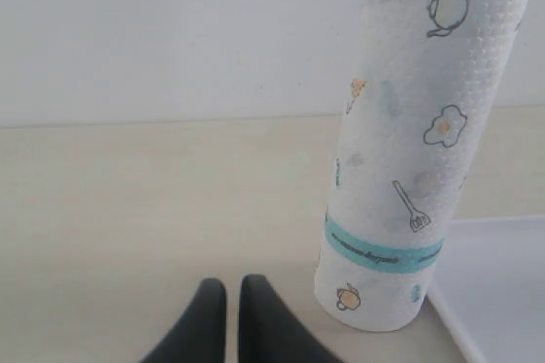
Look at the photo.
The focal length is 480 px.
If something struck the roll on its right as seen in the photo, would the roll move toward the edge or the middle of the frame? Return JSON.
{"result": "the middle"}
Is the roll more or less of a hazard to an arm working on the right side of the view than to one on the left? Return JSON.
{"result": "more"}
